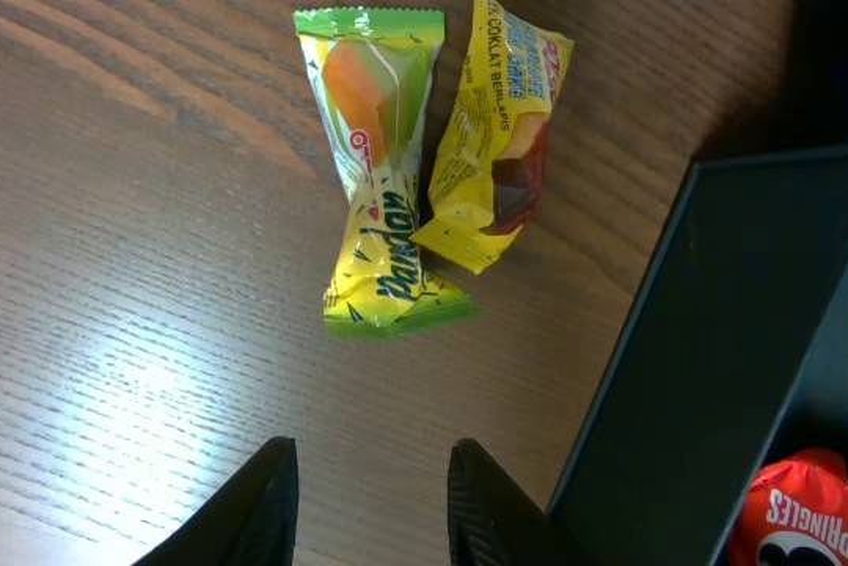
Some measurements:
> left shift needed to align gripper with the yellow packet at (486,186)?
no
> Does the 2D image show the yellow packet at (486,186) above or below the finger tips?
above
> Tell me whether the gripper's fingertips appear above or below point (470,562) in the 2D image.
above
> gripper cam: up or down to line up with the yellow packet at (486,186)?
up
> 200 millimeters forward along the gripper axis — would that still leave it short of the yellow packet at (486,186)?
no
